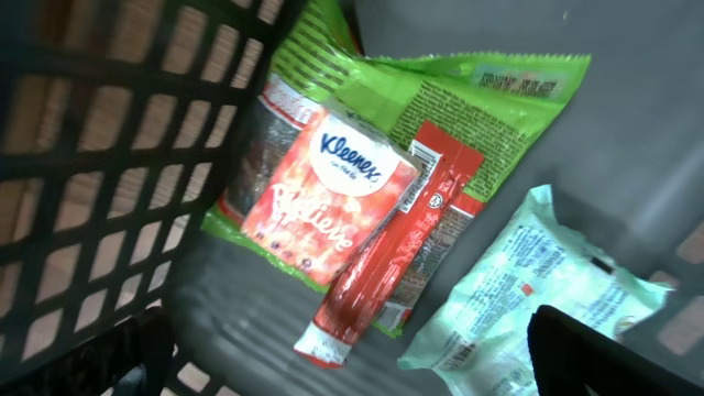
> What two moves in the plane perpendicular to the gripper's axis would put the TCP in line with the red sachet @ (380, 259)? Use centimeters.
1.4 centimeters right / 3.7 centimeters down
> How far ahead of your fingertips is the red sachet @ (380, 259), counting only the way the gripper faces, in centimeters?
8.1 centimeters
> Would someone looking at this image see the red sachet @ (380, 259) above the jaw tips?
yes
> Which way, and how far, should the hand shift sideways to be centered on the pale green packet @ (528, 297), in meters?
0.091 meters right
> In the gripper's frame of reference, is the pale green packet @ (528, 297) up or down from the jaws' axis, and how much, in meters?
0.054 meters down
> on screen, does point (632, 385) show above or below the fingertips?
below
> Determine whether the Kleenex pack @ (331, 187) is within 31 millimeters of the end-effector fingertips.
no
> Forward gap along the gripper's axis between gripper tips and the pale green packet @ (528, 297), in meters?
0.071 meters
